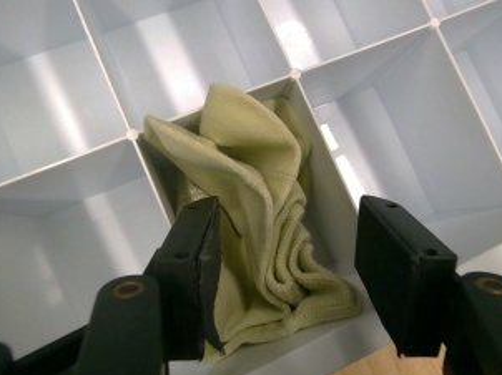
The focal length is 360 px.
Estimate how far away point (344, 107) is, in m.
0.182
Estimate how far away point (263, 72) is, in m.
0.154
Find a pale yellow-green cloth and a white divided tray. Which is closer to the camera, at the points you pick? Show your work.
Pale yellow-green cloth: at (261, 271), depth ~ 10.3 cm
White divided tray: at (447, 92), depth ~ 14.0 cm
Comparison: 10.3 < 14.0
Answer: pale yellow-green cloth
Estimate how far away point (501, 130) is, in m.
0.186
